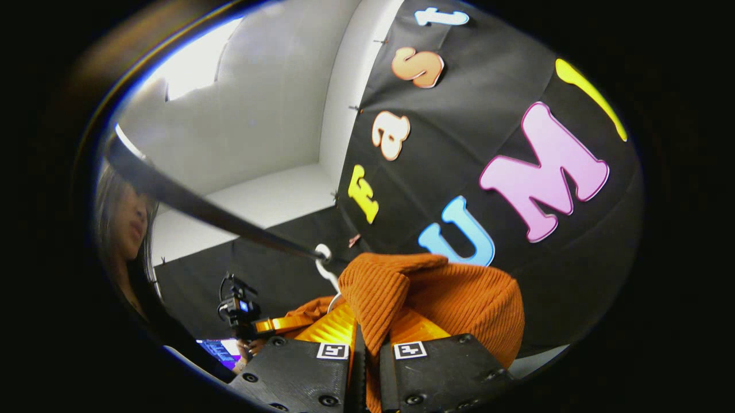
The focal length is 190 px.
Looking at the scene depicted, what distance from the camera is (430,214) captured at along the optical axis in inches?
27.66

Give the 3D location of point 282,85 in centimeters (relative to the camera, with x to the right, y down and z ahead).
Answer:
(-83.4, -138.6, 121.7)

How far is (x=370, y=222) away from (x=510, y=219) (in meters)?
0.81

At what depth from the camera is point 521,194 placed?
0.38 metres

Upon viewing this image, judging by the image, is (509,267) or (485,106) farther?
(509,267)

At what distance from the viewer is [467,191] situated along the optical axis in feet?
1.75

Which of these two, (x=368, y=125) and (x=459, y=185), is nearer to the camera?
(x=459, y=185)

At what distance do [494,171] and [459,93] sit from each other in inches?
11.62

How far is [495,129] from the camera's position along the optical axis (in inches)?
14.69

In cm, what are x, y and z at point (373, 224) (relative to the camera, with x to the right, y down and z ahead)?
(2.8, 9.1, 110.7)

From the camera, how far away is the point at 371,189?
1.01 meters

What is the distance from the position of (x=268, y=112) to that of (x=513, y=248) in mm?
2154

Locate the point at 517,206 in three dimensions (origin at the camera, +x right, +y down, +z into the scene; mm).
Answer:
(422, -14, 395)

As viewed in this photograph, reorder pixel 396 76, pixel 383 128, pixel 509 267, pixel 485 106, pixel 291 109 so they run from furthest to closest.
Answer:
pixel 291 109
pixel 383 128
pixel 396 76
pixel 509 267
pixel 485 106

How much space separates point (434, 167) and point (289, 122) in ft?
5.83

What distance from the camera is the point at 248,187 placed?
1858mm

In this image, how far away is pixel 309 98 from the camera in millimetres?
1529

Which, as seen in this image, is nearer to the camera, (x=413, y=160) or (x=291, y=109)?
(x=413, y=160)

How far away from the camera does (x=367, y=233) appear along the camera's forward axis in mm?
1211

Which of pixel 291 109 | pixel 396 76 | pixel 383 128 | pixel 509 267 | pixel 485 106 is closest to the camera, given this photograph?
pixel 485 106

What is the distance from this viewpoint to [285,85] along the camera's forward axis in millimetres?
1242

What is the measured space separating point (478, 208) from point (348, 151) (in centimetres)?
85.9

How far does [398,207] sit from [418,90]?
595 mm
